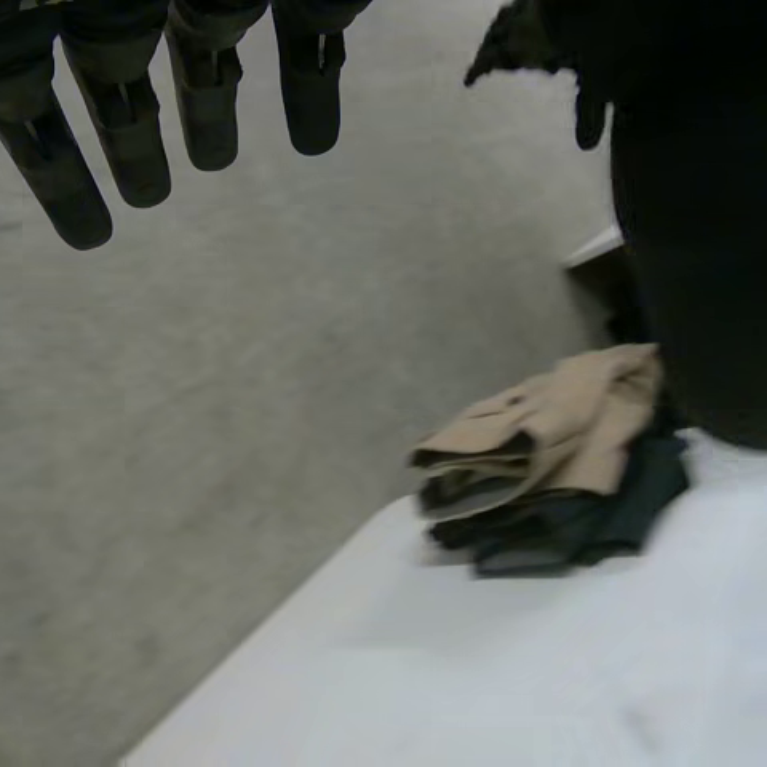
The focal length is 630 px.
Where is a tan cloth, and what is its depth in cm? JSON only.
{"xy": [550, 435], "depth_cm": 53.3}
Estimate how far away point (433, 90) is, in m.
1.45
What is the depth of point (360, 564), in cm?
79.7
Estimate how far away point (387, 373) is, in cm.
107.8
